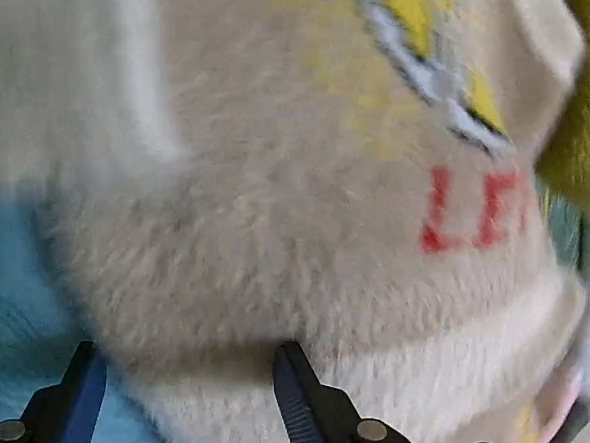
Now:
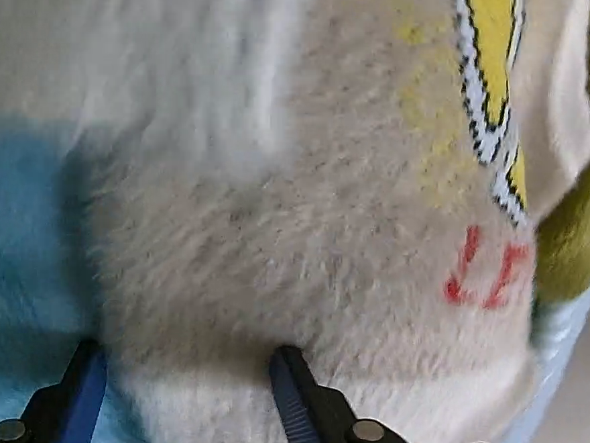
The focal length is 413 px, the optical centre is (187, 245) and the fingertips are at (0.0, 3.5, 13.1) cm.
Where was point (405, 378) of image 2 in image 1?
[414, 339]
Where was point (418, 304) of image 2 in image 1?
[396, 263]
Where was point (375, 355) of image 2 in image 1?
[372, 325]
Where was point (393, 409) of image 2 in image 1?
[412, 373]
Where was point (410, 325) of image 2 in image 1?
[396, 286]
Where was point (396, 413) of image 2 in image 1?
[418, 376]
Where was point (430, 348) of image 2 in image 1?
[430, 303]
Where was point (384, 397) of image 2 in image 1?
[399, 364]
